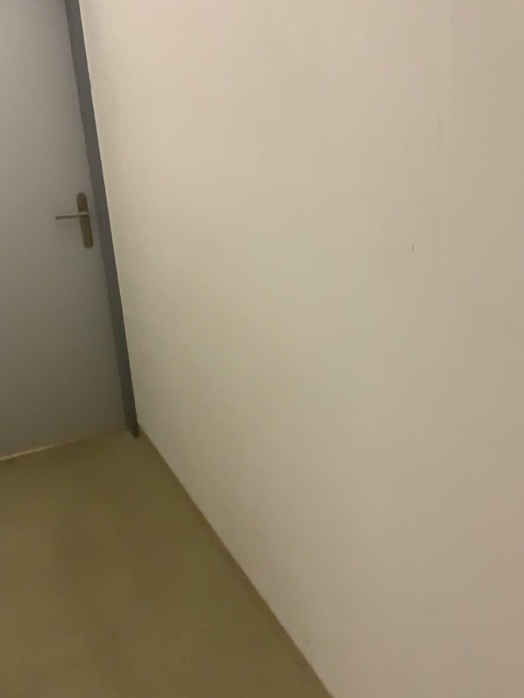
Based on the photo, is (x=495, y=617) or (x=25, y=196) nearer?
(x=495, y=617)

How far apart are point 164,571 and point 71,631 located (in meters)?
0.34

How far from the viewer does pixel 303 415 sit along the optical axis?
163 centimetres

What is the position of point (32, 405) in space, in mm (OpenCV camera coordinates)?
(-994, 242, 3283)

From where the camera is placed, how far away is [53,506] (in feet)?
9.42

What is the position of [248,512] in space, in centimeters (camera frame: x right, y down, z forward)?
(-4, 46, 212)

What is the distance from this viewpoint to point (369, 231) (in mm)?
1226

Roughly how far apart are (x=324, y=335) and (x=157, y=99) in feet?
3.53

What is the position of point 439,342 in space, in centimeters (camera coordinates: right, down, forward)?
(27, -1, 111)

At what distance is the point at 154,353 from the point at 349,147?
5.72ft

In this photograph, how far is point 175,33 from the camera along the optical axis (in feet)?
6.24

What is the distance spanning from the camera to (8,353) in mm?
3172

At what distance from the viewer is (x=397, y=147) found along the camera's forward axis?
3.63 feet

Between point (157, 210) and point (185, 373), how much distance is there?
21.1 inches

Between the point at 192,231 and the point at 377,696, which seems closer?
the point at 377,696

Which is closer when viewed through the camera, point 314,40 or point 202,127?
point 314,40

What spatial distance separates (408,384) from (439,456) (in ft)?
0.41

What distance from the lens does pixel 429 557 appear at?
1.26 metres

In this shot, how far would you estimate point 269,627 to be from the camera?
212cm

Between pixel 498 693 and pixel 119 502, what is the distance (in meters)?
1.92

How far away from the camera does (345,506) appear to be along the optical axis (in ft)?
4.99

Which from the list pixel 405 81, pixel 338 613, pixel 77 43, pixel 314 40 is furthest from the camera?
pixel 77 43

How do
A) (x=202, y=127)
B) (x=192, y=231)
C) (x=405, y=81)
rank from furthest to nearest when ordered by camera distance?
(x=192, y=231), (x=202, y=127), (x=405, y=81)
